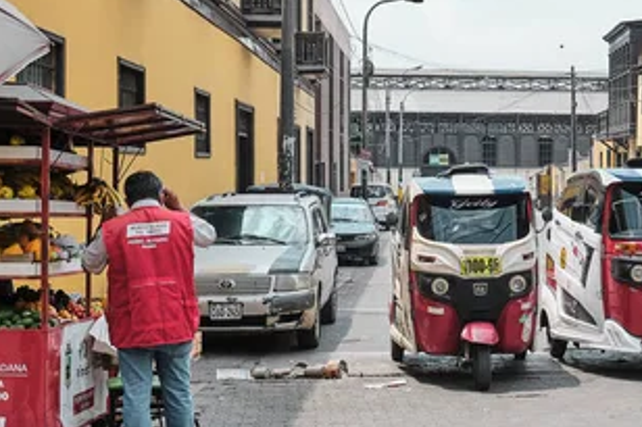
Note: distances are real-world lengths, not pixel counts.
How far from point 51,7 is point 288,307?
4106 millimetres

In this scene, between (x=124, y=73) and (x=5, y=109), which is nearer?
(x=5, y=109)

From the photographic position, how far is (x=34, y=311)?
25.4 feet

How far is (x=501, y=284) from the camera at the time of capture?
36.6 ft

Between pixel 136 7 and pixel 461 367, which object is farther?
pixel 136 7

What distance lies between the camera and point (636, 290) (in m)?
11.3

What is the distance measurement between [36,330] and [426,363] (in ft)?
19.2

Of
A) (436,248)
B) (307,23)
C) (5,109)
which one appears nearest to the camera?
(5,109)

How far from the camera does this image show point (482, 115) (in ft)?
249

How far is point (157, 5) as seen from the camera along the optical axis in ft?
57.5

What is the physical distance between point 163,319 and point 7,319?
3.32ft

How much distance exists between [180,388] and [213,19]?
14.8m

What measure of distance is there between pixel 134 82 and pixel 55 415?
9.83m

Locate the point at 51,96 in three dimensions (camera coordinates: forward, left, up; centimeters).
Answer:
(743, 164, 71)

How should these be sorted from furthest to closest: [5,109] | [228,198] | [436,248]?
[228,198] > [436,248] > [5,109]

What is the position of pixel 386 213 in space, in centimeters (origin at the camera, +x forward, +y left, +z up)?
(4397, -244, 0)

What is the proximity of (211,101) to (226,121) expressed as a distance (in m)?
1.64

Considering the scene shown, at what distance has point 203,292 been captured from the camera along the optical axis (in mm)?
13334

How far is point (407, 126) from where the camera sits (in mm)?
76631

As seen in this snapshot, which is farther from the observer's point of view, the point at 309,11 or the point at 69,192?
the point at 309,11

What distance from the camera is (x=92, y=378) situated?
319 inches

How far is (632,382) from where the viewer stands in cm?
1134

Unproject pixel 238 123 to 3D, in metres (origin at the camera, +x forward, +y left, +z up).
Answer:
(25.39, 1.73, 1.90)
